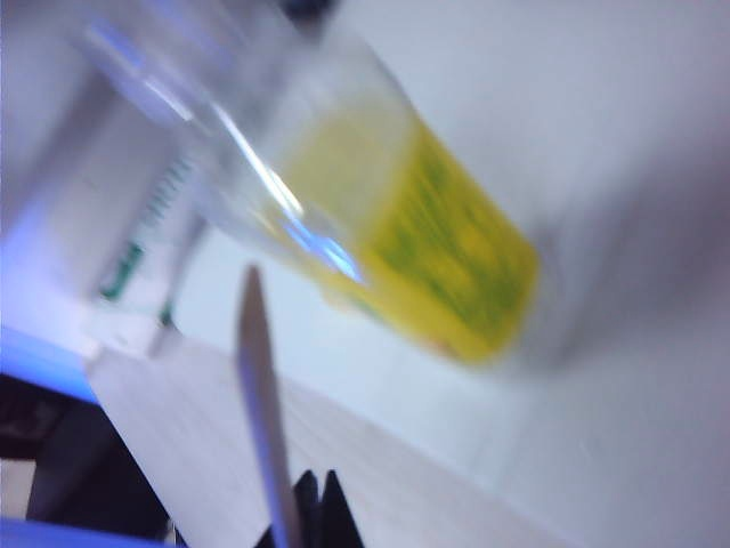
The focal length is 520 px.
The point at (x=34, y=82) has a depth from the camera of twenty-one inches.
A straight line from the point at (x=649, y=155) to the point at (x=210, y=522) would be fourteen inches long.
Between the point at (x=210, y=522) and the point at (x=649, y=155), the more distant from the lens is the point at (x=210, y=522).
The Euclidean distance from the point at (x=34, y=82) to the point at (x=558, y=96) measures twenty-one inches.
